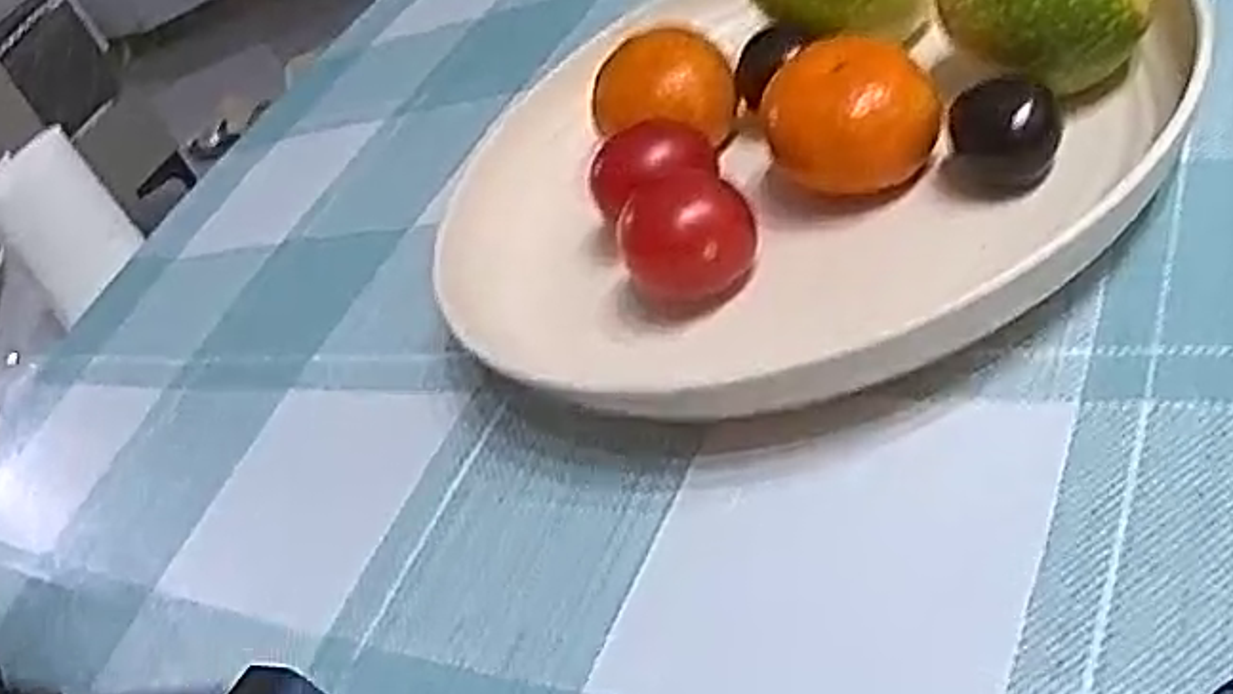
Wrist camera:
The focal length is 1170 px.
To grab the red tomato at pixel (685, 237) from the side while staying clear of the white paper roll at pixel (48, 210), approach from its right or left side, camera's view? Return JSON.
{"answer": "right"}
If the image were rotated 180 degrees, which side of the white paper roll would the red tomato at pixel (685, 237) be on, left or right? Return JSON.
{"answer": "left"}
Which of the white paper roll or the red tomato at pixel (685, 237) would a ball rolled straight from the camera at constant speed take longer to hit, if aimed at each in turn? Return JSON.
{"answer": "the white paper roll"}
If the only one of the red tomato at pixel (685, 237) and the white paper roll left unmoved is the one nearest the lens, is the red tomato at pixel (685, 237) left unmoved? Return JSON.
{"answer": "yes"}
